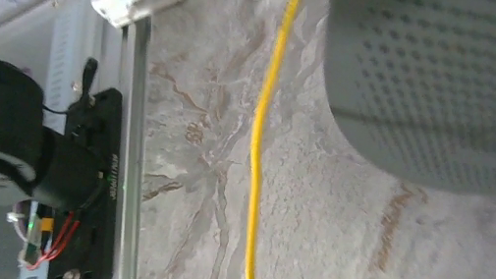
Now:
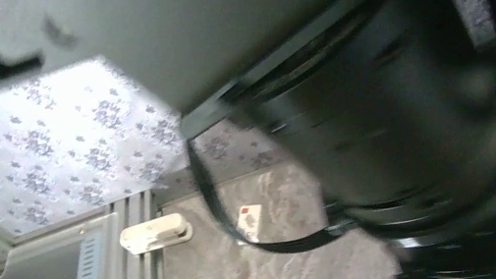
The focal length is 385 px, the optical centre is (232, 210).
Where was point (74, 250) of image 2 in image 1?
[47, 30]
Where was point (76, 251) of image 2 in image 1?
[49, 31]
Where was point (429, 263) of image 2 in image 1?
moved
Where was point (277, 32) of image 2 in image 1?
moved
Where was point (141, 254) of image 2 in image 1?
[124, 28]
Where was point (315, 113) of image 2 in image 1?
moved
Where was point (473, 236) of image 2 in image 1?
out of view
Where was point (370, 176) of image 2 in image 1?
out of view
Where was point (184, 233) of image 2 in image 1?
out of view
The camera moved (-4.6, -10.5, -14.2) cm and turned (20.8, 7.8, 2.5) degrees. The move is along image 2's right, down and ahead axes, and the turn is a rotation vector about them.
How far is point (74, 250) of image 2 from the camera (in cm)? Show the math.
Same point in image 1: (47, 30)
Lens distortion: small
Without the rotation = (47, 30) rotated by (-20.8, -7.8, -2.5) degrees = (-6, 183)
Shift in x = -6 − 74 = -80 px
Pixels from centre = -6 − 232 = -238 px
Depth = (focal length × move right − pixels from centre × move ahead) / shift = (385 × (-4.6) − (-238) × (-14.2)) / (-80) = (-1771 − 3379.6) / (-80) = -5150.6 / (-80) = 64.4 cm
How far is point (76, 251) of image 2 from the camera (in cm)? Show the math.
Same point in image 1: (49, 31)
Lens distortion: small
Without the rotation = (49, 31) rotated by (-20.8, -7.8, -2.5) degrees = (-4, 184)
Shift in x = -4 − 76 = -80 px
Pixels from centre = -4 − 232 = -236 px
Depth = (focal length × move right − pixels from centre × move ahead) / shift = (385 × (-4.6) − (-236) × (-14.2)) / (-80) = (-1771 − 3351.2) / (-80) = -5122.2 / (-80) = 64.0 cm
